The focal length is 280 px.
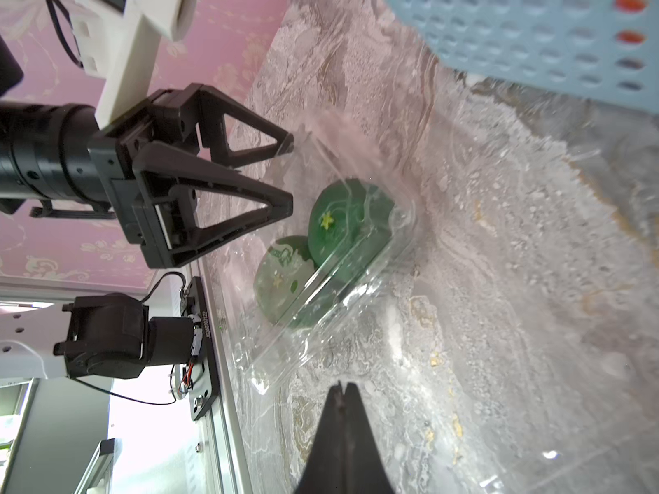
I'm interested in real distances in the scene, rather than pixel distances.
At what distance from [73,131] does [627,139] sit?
0.308 m

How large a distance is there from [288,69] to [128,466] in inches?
29.54

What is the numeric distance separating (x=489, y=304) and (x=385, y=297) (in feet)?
0.233

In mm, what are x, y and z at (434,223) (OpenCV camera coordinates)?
(73, -15, 190)

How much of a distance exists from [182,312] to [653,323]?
51.9 cm

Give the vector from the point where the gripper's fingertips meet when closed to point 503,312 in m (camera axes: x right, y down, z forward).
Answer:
(0.093, -0.015, 0.056)

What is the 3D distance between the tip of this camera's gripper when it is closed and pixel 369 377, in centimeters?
12.1

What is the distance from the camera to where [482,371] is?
154 mm

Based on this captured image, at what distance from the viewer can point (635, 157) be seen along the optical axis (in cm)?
12.3

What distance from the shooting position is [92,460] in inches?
27.39

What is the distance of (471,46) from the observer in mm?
155

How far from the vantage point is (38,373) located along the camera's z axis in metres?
0.314

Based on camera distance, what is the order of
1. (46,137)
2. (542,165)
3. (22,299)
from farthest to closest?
(22,299)
(46,137)
(542,165)

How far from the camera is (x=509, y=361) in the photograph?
0.479 feet

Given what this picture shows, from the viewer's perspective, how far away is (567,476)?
0.403ft

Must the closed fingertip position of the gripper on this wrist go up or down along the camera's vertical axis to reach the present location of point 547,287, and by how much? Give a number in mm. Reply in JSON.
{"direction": "up", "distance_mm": 30}

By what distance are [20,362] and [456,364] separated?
423 millimetres

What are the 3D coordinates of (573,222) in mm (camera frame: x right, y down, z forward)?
(123, -12, 136)

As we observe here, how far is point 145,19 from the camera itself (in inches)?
5.99

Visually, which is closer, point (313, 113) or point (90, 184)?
point (90, 184)

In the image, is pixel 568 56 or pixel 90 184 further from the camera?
pixel 90 184

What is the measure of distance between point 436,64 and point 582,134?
117 mm

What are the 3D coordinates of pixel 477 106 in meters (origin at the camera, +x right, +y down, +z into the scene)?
(0.100, -0.088, 0.181)

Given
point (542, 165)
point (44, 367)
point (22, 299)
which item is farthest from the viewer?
point (22, 299)

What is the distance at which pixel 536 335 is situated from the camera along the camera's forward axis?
5.48 inches

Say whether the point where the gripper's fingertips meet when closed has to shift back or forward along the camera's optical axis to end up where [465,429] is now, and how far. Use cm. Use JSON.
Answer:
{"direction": "forward", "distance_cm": 6.0}

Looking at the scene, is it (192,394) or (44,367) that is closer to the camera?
(44,367)
